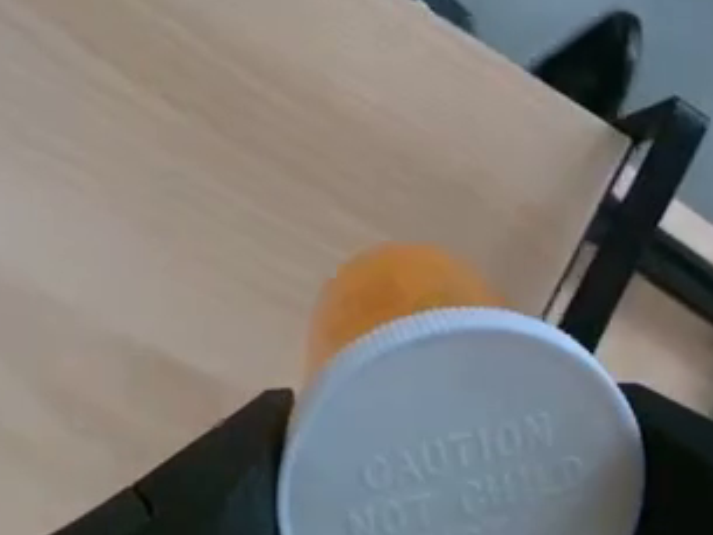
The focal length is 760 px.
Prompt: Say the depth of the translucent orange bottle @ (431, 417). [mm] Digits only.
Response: 87

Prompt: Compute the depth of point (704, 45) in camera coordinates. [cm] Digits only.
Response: 128.8

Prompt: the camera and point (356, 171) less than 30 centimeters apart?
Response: Yes.

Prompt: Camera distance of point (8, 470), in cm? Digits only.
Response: 18.9

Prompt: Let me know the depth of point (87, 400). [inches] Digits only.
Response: 7.6

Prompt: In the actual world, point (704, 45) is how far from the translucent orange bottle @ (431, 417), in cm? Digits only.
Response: 139.8

